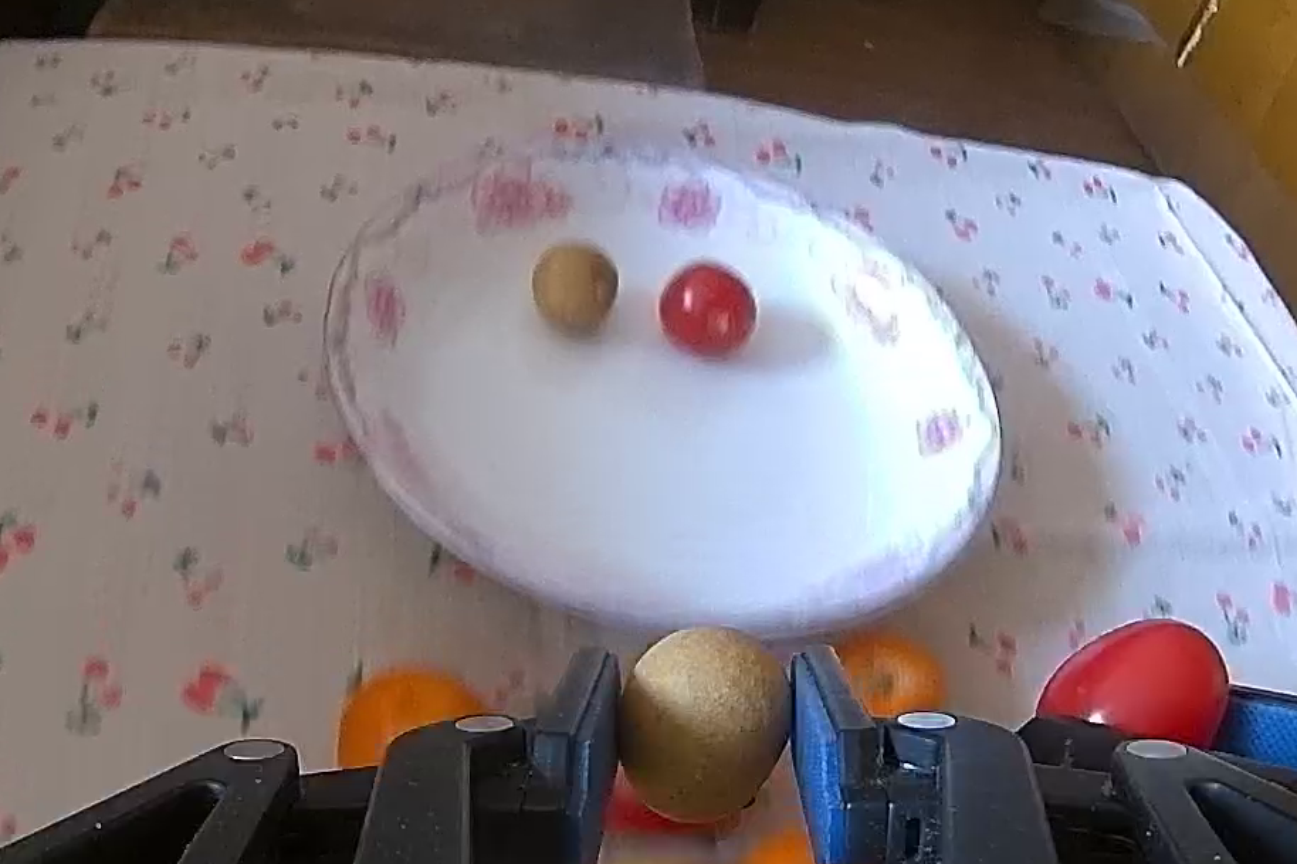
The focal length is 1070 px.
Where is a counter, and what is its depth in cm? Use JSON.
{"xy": [7, 352], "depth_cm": 25.7}
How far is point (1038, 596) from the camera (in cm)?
29.9
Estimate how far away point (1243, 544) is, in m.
0.335
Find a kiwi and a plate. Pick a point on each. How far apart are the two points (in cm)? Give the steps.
Kiwi: pixel (705, 722), depth: about 14.3 cm
Plate: pixel (944, 466), depth: about 29.2 cm
Difference in the image plane: about 7.2 cm
Depth difference = 29.2 - 14.3 = 14.9 cm
Total distance = sqrt(difference in the image plane^2 + depth difference^2) = sqrt(7.2^2 + 14.9^2) = 16.5 cm
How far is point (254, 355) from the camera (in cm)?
28.6
